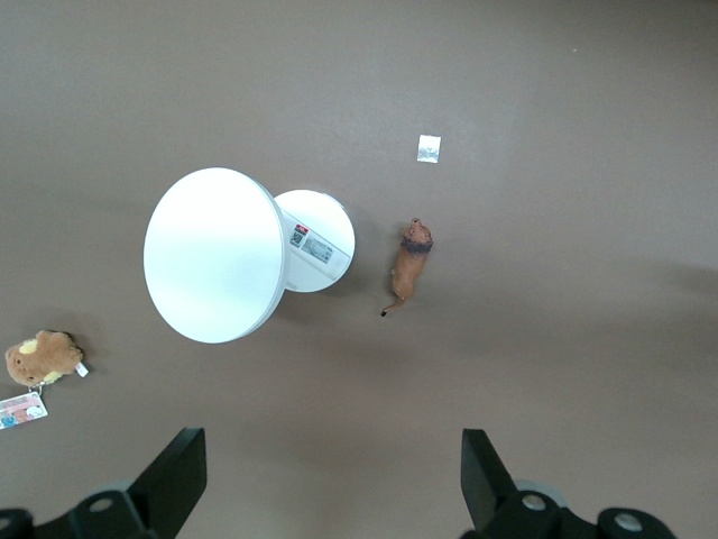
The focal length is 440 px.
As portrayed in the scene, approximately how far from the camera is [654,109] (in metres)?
0.494

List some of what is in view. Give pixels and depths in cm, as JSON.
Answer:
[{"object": "lion statue", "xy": [410, 268], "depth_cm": 47.8}, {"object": "white round-based stand", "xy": [241, 253], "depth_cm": 27.8}]

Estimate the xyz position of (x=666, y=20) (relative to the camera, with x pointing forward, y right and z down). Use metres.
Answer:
(0.477, 0.336, -0.279)

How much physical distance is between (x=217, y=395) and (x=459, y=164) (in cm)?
42.3

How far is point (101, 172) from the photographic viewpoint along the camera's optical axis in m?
0.516

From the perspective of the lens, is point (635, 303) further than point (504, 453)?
No

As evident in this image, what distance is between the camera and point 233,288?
0.281 meters

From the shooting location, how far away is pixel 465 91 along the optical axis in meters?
0.493

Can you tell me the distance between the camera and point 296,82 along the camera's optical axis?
494mm

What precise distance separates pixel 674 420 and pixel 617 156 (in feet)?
1.159

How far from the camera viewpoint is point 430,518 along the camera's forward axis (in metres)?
0.598

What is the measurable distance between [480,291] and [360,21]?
341 millimetres

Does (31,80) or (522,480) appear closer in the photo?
(31,80)

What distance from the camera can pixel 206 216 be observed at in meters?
0.284

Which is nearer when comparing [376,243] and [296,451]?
[376,243]

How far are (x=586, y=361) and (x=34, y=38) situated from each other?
2.493ft

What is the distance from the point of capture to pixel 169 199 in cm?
29.2

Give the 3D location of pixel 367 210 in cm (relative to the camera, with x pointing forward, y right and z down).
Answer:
(52.1, 0.6, -7.6)
